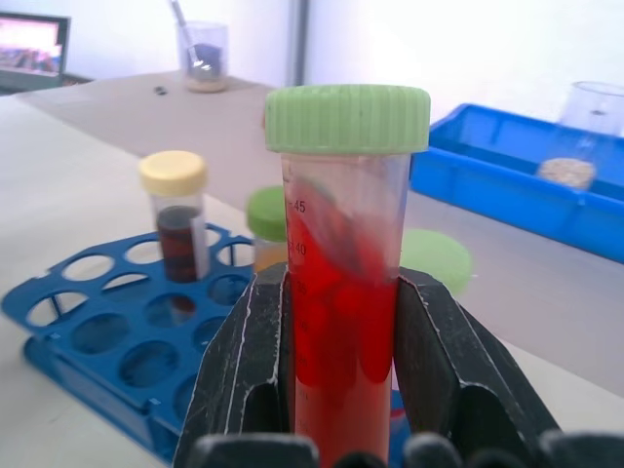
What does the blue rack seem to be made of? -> The blue rack seems to be made of plastic.
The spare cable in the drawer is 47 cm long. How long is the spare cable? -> 47 cm.
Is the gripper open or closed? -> The gripper is closed around a capped tube.
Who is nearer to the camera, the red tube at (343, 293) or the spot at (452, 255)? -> the red tube at (343, 293)
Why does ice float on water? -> Ice floats because it is less dense than liquid water.
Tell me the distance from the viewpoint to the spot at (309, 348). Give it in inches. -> about 3.3in
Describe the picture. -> A black gripper holds a clear tube of red liquid with a green cap, with a blue rack, other capped tubes and a blue tray on the table behind it.
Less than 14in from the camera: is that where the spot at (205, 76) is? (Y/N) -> N
